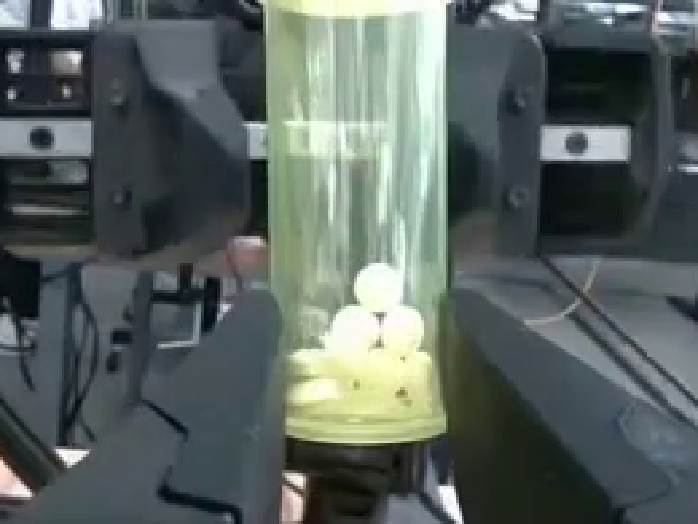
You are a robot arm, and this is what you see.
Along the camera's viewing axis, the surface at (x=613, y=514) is 6 cm out.
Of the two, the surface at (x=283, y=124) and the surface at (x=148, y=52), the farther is the surface at (x=148, y=52).
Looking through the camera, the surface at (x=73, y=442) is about 157 cm away.
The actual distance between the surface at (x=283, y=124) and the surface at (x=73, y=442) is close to 158 cm.
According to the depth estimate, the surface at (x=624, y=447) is 7 cm from the camera.
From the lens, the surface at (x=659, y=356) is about 367 cm away.
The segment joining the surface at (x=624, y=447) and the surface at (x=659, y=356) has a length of 382 cm.
